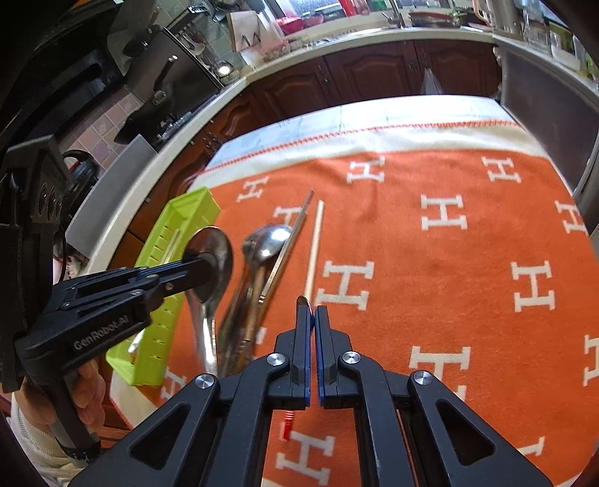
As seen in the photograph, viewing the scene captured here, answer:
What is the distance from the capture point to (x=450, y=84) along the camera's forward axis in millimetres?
585

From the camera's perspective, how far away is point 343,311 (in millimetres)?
184

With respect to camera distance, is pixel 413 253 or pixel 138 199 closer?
pixel 413 253

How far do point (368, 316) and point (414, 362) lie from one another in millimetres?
53

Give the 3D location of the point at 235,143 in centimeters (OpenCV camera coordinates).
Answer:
(-18.7, -28.9, 50.9)

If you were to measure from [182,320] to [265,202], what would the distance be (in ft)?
0.63

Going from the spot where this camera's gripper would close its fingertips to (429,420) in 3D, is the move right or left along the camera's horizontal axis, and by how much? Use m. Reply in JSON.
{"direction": "right", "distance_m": 0.033}

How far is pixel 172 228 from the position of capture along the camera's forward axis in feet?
1.18

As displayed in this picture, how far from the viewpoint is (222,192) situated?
372 mm

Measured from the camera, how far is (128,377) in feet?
0.63

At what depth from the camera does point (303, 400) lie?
0.212ft

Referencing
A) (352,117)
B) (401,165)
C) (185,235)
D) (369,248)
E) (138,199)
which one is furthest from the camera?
(138,199)

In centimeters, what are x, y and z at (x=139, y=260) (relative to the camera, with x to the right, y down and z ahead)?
(-27.6, 0.5, 29.9)

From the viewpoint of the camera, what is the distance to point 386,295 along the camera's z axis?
17.7 cm

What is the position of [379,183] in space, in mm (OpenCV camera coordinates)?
(79, -84, 241)

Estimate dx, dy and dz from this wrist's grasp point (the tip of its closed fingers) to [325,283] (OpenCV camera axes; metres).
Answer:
(0.013, -0.013, 0.075)

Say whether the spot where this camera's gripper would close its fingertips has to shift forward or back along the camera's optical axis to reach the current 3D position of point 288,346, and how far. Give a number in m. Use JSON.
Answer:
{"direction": "back", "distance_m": 0.043}

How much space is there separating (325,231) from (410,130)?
0.686 feet

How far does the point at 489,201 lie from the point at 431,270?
10.6cm

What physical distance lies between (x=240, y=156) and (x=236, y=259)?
27.9cm

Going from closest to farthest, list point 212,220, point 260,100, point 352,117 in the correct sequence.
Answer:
point 212,220 → point 352,117 → point 260,100

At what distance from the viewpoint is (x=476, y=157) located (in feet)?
0.68

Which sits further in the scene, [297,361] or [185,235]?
[185,235]

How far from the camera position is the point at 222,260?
0.554 feet

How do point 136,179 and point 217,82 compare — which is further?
point 217,82

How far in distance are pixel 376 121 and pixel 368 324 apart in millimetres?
325

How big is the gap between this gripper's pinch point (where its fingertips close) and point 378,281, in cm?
8.1
